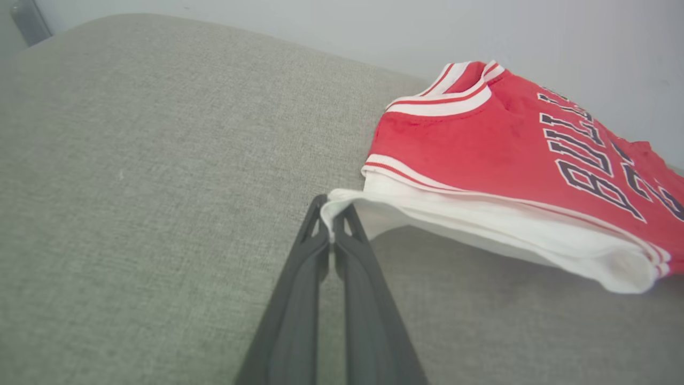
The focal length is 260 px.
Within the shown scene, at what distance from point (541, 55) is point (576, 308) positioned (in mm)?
486

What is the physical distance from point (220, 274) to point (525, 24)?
574 millimetres

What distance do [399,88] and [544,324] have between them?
250 millimetres

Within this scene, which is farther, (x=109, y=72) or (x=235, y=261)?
(x=109, y=72)

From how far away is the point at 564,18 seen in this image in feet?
1.362

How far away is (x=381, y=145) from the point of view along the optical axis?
0.207 metres

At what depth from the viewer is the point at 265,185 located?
16.7 cm

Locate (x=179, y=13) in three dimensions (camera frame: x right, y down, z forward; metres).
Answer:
(-0.307, -0.323, 0.485)

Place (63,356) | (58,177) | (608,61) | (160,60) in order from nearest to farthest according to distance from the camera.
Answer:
1. (63,356)
2. (58,177)
3. (160,60)
4. (608,61)

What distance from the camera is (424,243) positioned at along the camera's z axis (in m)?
0.163

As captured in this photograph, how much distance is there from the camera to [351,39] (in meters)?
0.483

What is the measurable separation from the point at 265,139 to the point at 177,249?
0.095 meters

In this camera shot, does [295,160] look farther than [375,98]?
No

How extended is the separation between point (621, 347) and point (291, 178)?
23.0cm

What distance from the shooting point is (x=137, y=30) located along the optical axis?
0.906 feet

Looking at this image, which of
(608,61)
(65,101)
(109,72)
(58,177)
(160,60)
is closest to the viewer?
(58,177)

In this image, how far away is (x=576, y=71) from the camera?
1.548 feet

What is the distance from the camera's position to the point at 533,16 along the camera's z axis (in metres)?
0.419

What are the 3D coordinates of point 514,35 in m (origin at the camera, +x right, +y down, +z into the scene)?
(0.302, -0.258, 0.444)

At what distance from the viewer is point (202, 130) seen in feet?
0.614

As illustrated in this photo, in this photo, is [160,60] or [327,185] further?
[160,60]

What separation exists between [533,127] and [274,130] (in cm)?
22.4

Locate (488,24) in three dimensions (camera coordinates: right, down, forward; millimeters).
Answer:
(253, -271, 438)
